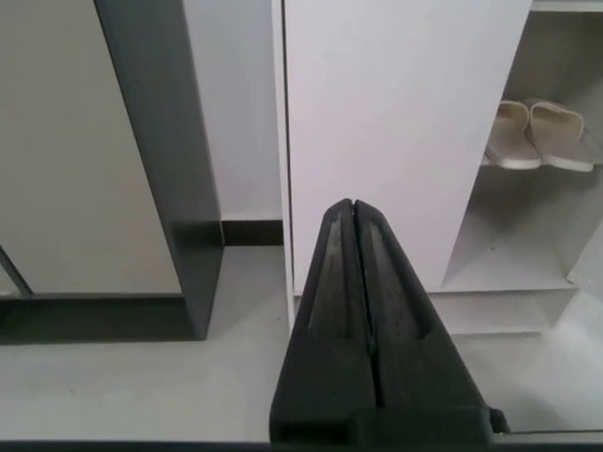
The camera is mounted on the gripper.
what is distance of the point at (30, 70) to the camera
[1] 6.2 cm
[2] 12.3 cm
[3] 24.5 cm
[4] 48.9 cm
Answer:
4
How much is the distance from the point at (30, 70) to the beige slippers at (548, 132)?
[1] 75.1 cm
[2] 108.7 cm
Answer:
1
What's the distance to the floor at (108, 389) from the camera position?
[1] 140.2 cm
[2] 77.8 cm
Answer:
2
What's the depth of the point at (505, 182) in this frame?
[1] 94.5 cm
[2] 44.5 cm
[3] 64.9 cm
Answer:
1
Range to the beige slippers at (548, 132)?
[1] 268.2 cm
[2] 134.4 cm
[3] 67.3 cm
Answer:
3
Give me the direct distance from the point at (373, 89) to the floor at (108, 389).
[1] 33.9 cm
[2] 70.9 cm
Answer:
2
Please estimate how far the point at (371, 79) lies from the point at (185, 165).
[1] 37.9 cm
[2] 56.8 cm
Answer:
1
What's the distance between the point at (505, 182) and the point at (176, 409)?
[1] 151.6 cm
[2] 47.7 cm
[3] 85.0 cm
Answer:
3
